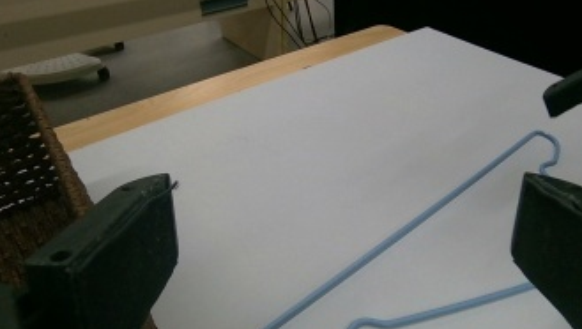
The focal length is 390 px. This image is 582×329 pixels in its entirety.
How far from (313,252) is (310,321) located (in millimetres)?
60

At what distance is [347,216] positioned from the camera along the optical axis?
0.34 metres

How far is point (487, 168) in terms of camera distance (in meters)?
0.39

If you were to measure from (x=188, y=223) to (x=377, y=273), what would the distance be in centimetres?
16.6

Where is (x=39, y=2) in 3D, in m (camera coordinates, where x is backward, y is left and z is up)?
(-1.212, 0.776, 0.501)

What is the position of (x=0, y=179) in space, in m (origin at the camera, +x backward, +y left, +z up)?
(-0.328, 0.243, -0.013)

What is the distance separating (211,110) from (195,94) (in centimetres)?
7.7

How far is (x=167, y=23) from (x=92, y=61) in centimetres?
49.2

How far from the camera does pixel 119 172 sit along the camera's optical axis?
1.287 ft

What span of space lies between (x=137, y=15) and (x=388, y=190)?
53.66 inches

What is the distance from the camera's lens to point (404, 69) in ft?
1.85

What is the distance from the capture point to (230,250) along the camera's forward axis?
12.45 inches

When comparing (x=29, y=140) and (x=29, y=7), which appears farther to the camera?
(x=29, y=7)

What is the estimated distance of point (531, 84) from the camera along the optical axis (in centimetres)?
52.3

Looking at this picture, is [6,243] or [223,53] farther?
[223,53]

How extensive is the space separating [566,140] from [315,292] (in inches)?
13.59

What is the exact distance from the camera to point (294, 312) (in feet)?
0.89

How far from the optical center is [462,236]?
0.32m

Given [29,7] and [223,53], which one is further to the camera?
[223,53]

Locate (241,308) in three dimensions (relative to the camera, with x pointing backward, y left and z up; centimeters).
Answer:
(-27.5, 3.5, -10.3)

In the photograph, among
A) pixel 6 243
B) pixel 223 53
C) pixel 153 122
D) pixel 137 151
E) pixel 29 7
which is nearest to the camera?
pixel 6 243

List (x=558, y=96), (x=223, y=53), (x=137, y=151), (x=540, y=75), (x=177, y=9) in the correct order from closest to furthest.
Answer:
(x=558, y=96) < (x=137, y=151) < (x=540, y=75) < (x=177, y=9) < (x=223, y=53)

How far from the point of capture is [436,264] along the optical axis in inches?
11.84
